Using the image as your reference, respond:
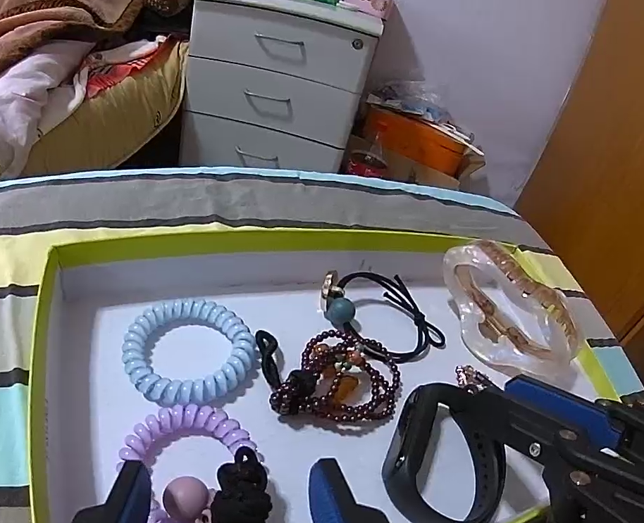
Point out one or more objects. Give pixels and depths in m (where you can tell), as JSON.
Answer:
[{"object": "blue coil tie", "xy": [189, 350]}, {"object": "purple coil tie", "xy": [185, 424]}, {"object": "black wristband", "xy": [439, 460], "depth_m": 0.169}]

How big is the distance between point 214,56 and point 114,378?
879 mm

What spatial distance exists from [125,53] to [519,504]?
3.192 ft

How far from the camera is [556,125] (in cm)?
121.1

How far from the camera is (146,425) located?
0.457ft

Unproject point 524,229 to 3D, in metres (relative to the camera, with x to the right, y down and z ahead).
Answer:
(0.198, -0.040, 0.392)

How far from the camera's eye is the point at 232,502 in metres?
0.11

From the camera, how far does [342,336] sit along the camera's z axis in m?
0.19

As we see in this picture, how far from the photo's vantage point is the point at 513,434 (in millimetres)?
140

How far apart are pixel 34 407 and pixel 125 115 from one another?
0.77 meters

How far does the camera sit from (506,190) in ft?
4.64

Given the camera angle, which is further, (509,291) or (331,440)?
(509,291)

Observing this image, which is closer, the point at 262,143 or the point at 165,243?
the point at 165,243

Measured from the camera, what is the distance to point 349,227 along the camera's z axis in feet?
0.94

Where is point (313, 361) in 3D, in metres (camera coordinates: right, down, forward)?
(-0.003, 0.039, 0.169)

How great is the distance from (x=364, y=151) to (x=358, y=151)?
15 millimetres

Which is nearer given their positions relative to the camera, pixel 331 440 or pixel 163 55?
pixel 331 440

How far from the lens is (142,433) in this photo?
0.429 ft
